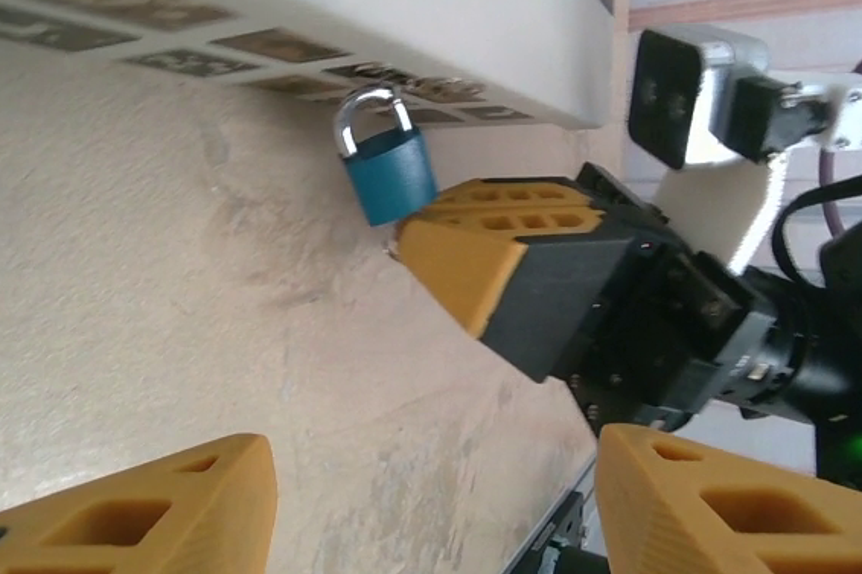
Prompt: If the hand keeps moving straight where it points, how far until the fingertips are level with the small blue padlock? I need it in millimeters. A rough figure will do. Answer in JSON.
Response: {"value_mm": 94}

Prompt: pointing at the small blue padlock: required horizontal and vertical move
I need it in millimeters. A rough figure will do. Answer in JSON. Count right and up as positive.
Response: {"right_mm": -12, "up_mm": 15}

